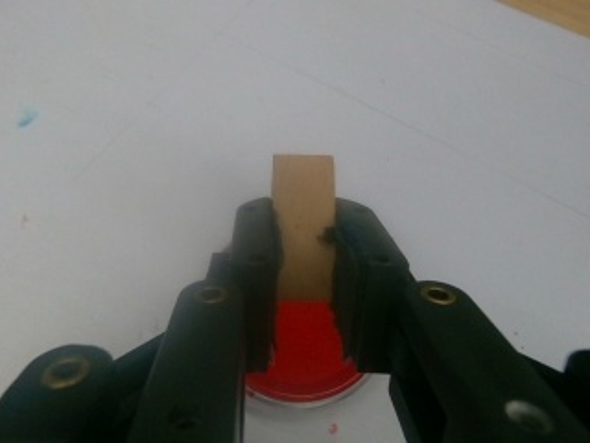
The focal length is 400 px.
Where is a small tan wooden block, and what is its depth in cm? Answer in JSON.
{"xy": [303, 172], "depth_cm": 9.8}
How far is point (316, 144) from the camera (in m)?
0.225
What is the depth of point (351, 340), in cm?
8.0
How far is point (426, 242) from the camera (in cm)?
20.5
